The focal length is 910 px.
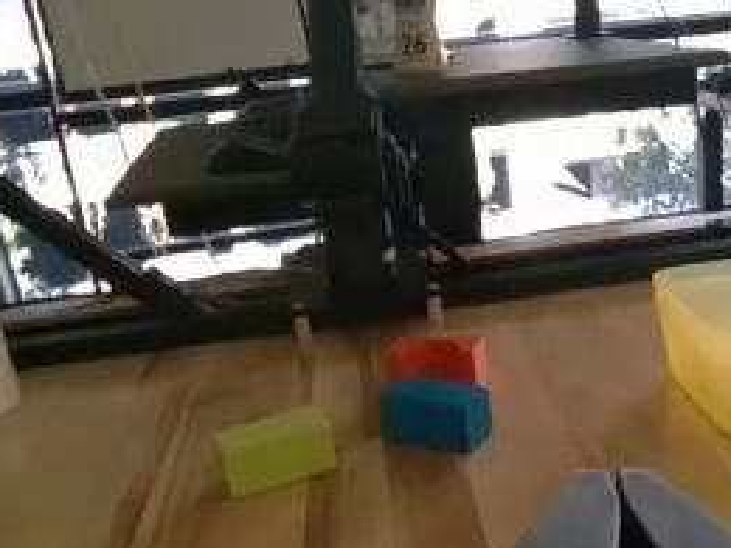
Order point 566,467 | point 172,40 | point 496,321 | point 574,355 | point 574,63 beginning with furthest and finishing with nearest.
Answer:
1. point 172,40
2. point 574,63
3. point 496,321
4. point 574,355
5. point 566,467

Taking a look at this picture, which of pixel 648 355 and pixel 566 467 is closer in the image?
pixel 566 467

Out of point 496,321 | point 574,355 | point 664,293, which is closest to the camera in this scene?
point 664,293

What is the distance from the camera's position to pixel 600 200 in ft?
9.88

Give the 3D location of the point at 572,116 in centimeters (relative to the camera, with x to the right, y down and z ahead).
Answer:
(25.9, -19.6, 112.3)

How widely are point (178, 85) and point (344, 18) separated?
2712mm

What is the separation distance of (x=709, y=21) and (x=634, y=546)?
3.25 m

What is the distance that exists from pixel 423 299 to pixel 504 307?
67 millimetres

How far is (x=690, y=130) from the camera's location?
2.91m

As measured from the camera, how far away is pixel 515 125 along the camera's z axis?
1129 mm

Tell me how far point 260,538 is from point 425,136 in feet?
2.42

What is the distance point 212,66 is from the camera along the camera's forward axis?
3.28 m

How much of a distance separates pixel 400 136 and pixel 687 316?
26.23 inches

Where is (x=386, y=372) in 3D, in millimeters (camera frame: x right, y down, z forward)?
(17, 70, 647)

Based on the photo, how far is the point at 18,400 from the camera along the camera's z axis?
70.0 centimetres

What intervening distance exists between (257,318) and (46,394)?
0.536 feet

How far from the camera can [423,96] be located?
43.78 inches

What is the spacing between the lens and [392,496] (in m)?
0.48

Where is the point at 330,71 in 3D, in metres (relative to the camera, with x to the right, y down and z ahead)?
(-0.022, -0.153, 0.722)

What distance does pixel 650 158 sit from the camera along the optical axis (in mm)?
2950

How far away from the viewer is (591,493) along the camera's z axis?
0.09 m

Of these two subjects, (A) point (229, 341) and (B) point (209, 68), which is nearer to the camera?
(A) point (229, 341)

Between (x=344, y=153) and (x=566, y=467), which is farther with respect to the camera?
(x=344, y=153)
